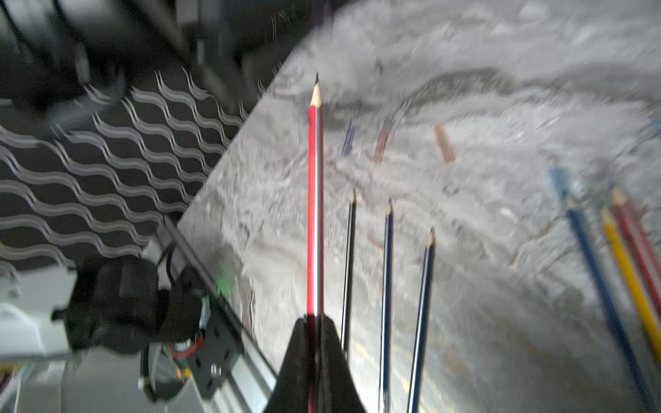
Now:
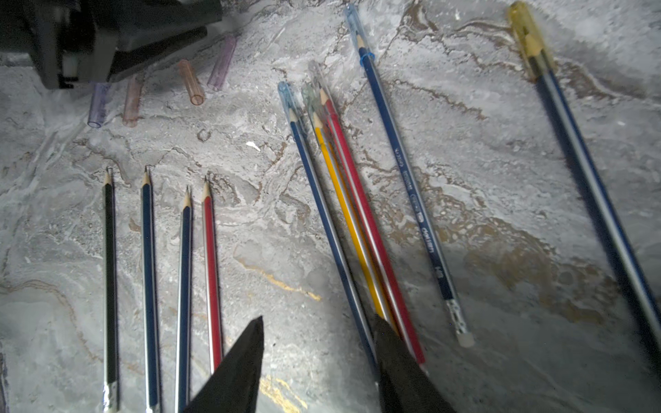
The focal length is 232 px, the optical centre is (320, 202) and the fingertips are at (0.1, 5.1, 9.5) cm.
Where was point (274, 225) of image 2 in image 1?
[532, 294]
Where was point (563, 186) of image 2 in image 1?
out of view
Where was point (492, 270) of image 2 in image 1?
out of view
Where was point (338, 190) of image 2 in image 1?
[636, 292]
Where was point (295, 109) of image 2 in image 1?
[572, 196]
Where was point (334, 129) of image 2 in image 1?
[633, 232]
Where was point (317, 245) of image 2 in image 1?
[592, 334]
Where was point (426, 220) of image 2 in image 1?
out of view
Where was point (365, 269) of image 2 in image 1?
out of view
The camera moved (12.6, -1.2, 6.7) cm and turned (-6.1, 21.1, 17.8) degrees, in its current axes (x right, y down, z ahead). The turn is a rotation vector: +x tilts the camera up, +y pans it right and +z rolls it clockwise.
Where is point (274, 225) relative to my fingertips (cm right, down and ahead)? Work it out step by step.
In image 1: (532, 294)
Lens distortion: small
With the camera's turn undone = (532, 294) rotated by (6.1, -21.1, -17.8) degrees = (418, 209)
Disparity in x = 418 - 274 = 144 px
Pixels from centre = 418 - 320 = 98 px
Depth = (focal length * move right - pixels from centre * move ahead) / disparity = (232 * 12.6 - 98 * 6.7) / 144 = (2923.2 - 656.6) / 144 = 2266.6 / 144 = 15.7 cm
Right of the camera = (x - centre x) * depth / focal length = (274 - 320) * 15.7 / 232 = -3.1 cm
Down from the camera = (y - centre y) * depth / focal length = (225 - 202) * 15.7 / 232 = 1.6 cm
Offset = (right, down, depth) - fingertips = (-3.1, 1.6, 15.7) - (0.1, 5.1, 9.5) = (-3.2, -3.5, 6.2) cm
Between the fingers? no
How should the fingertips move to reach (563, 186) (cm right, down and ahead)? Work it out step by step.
In image 1: out of view, so can't triangulate
Depth: about 11.3 cm
Right of the camera = (x - centre x) * depth / focal length = (563 - 320) * 11.3 / 232 = 11.8 cm
Down from the camera = (y - centre y) * depth / focal length = (186 - 202) * 11.3 / 232 = -0.8 cm
Offset = (right, down, depth) - fingertips = (11.8, -0.8, 11.3) - (0.1, 5.1, 9.5) = (11.7, -5.9, 1.8) cm
Between the fingers? no
